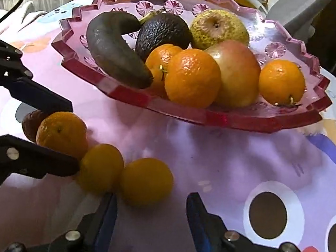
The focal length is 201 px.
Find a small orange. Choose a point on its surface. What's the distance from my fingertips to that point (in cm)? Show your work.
Where the fingertips would meet: pixel (153, 200), depth ≈ 12.9 cm
Small orange: pixel (146, 181), depth ≈ 11.9 cm
Forward = object depth − fingertip depth = 11.9 − 12.9 = -1.0 cm
Right of the fingertips ≈ -0.4 cm
Down from the fingertips ≈ -1.5 cm
Straight-line distance = √(forward² + right² + down²) = √((-1.0)² + (-0.4)² + (-1.5)²) = 1.8 cm
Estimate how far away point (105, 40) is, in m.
0.142
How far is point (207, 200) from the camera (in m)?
0.142
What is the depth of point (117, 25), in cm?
16.1
